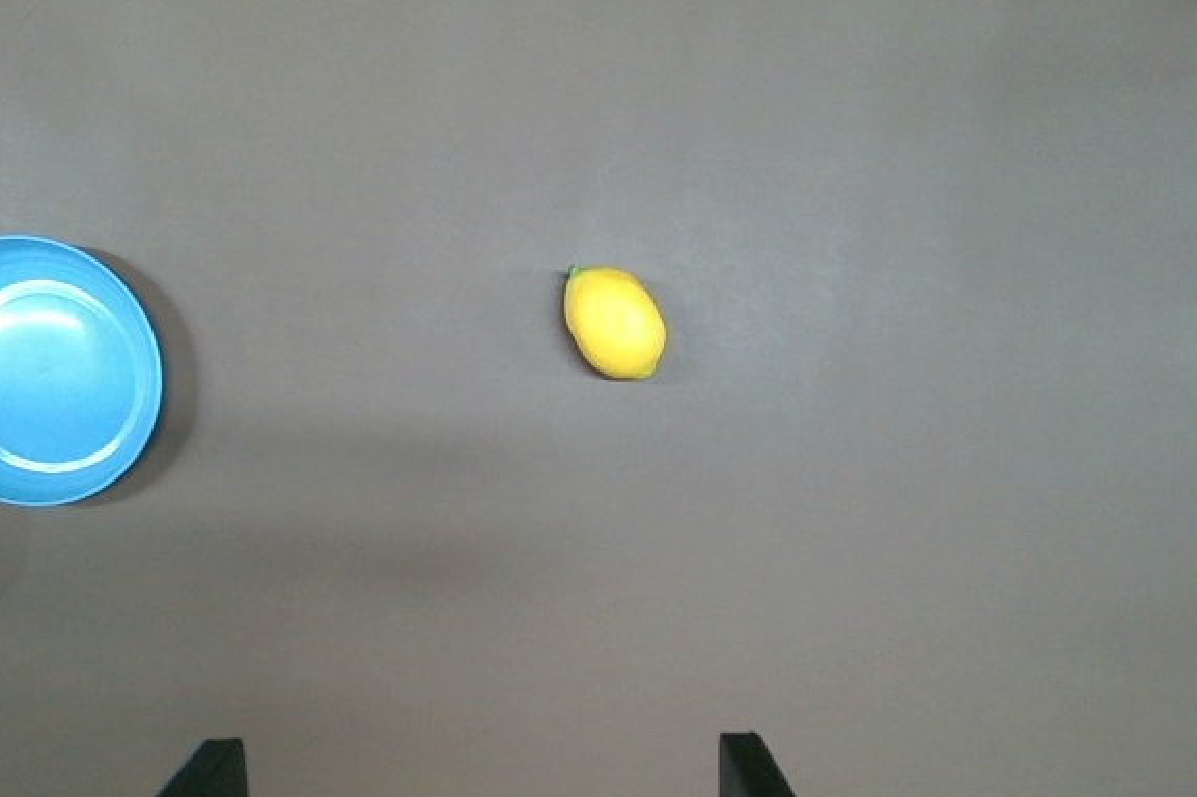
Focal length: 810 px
<question>For a two-finger grasp, how wide is the lemon?</question>
<answer>6.8 cm.</answer>
<question>How far is the lemon near (615, 324) away from the blue plate near (25, 368)?</question>
<answer>43.7 cm.</answer>
